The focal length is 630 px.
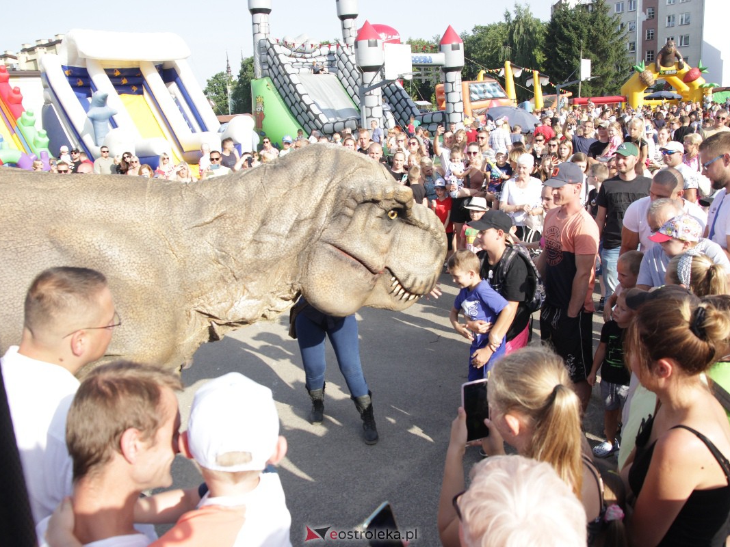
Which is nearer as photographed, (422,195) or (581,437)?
(581,437)

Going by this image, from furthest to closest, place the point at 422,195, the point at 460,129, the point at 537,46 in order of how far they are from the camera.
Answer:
the point at 537,46 → the point at 460,129 → the point at 422,195

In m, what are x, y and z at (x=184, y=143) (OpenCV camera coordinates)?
(-4.87, -3.50, 16.98)

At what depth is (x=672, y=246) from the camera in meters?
3.90

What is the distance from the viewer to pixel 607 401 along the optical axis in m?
4.34

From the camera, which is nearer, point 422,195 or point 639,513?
point 639,513

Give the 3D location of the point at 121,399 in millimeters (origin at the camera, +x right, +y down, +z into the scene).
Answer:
(-644, 334, 1663)

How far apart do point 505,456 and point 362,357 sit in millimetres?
4596

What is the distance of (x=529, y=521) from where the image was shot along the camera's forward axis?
1.41m

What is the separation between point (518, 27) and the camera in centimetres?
6643

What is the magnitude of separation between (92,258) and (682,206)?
13.1 ft

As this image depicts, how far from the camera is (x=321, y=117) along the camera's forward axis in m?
21.1

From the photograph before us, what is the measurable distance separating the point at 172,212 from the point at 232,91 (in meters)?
76.5

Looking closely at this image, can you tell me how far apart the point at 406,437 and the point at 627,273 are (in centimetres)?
198

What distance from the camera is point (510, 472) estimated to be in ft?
5.01

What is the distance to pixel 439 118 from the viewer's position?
21816mm

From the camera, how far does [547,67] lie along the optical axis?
2239 inches

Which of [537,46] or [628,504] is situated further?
[537,46]

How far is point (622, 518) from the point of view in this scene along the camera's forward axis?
212cm

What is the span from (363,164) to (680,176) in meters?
3.47

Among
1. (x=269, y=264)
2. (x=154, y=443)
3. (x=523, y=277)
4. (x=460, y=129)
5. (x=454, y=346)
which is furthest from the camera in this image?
(x=460, y=129)

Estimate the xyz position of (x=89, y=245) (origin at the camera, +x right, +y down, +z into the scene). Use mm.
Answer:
(-1051, -108, 2397)

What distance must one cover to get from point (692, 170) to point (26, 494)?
24.5 feet
